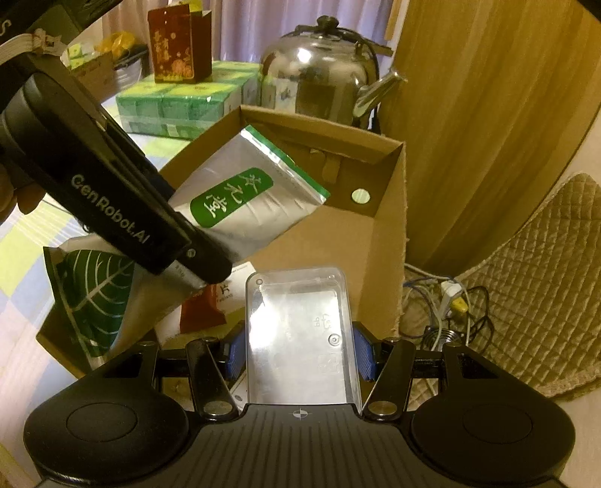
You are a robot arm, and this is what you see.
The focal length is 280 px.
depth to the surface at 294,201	18cm.
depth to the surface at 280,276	14cm.
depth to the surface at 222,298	26cm.
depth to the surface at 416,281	71cm.
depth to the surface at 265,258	33cm.
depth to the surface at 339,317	12cm.
